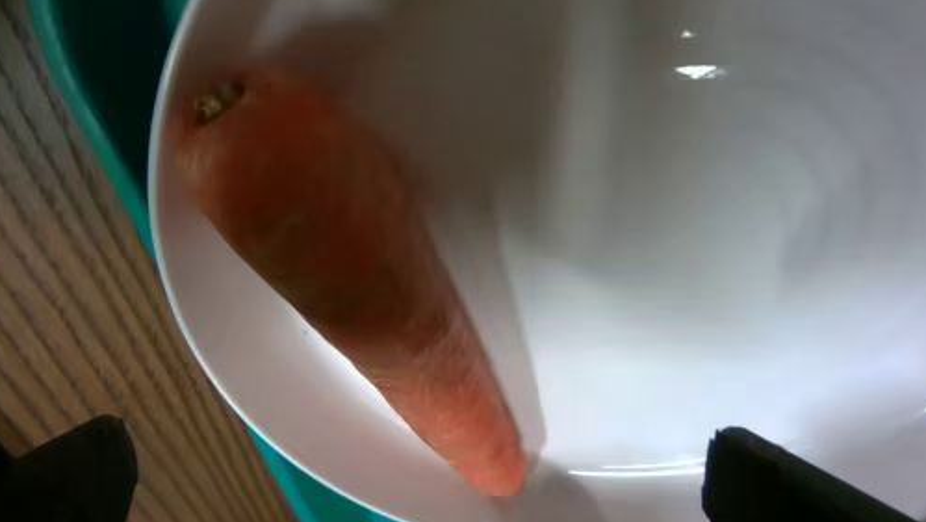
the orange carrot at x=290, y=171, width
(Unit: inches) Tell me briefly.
The orange carrot at x=290, y=171 is roughly 1.0 inches across.
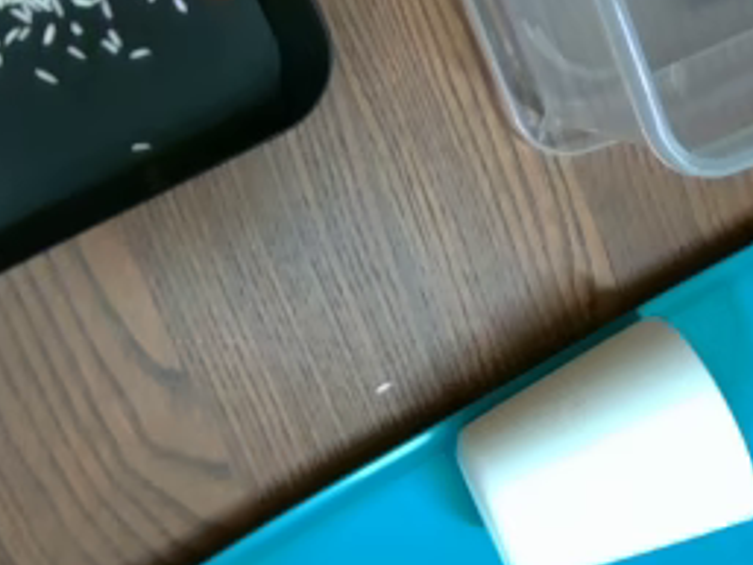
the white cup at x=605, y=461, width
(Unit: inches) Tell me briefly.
The white cup at x=605, y=461 is roughly 3.6 inches across.
